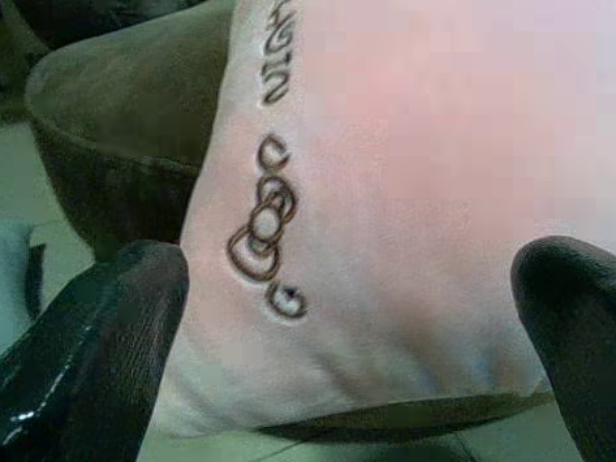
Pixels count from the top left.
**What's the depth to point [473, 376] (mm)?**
Approximately 159 mm.

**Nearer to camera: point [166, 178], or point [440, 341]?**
Point [440, 341].

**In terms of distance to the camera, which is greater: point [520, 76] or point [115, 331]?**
Point [520, 76].

